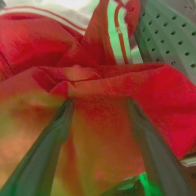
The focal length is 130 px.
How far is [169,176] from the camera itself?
5.6 cm

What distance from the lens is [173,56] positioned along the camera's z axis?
140 mm

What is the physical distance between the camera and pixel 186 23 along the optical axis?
129mm

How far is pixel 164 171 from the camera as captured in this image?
5.8 cm

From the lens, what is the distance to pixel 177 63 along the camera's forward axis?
0.138 metres

